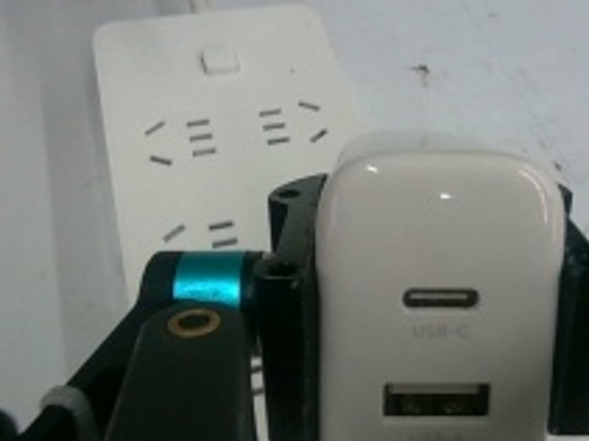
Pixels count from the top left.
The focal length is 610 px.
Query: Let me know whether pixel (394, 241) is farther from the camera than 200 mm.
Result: no
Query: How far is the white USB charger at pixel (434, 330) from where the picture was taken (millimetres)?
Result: Roughly 84 mm from the viewpoint.
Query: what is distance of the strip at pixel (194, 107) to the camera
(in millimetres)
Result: The camera is 220 mm from the strip at pixel (194, 107).
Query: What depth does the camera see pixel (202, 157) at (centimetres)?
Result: That's 20.9 cm.
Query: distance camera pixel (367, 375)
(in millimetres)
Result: 86 mm.
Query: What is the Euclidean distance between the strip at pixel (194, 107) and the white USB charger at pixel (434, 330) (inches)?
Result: The distance is about 6.1 in.
